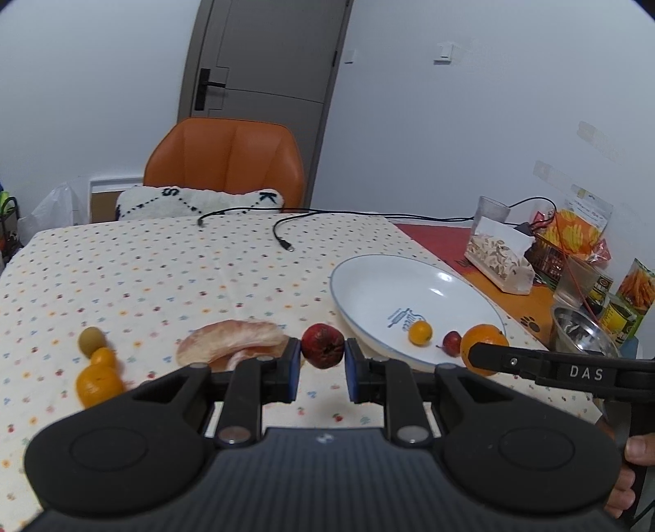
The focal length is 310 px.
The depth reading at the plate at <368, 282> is 14.8 in.
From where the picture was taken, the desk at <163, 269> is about 13.4 in away.
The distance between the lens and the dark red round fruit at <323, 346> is 5.9 in.
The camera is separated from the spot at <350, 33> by 55.9 in.
